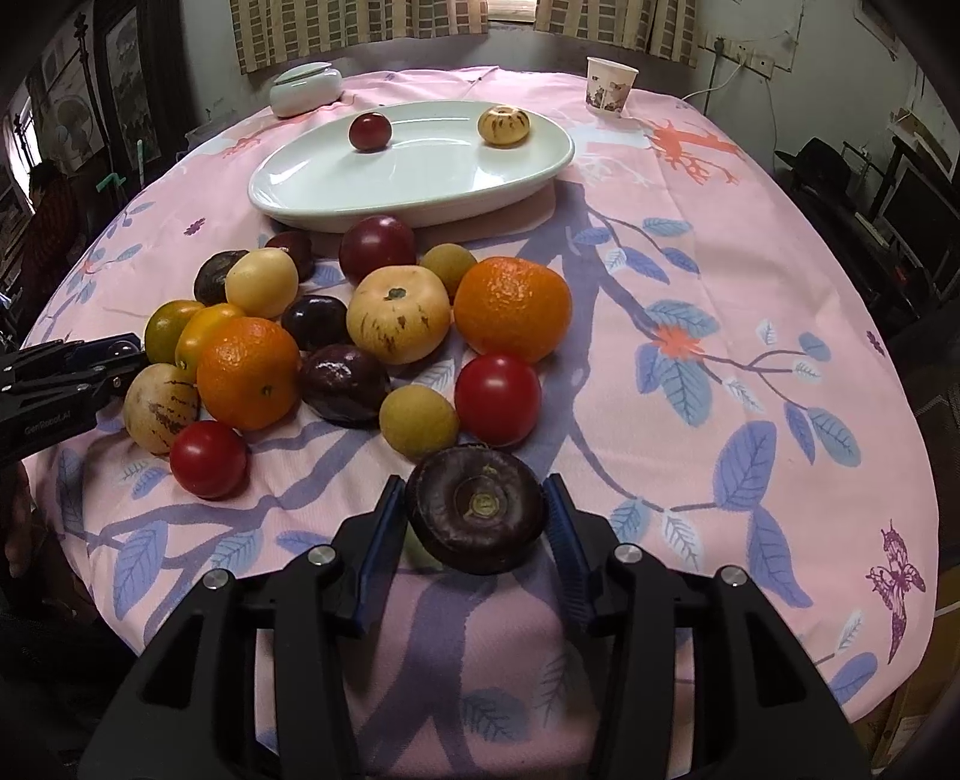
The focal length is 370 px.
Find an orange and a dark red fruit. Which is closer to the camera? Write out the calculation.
Orange: pixel (511, 304), depth ≈ 12.9 cm
Dark red fruit: pixel (371, 131), depth ≈ 25.8 cm
Depths: 12.9 < 25.8
Answer: orange
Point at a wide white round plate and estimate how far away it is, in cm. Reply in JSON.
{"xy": [435, 174], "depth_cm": 24.4}
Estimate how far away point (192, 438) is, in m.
0.11
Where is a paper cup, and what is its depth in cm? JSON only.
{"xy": [608, 98], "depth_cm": 35.6}
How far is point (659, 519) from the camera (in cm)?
11.3
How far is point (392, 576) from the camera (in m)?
0.09
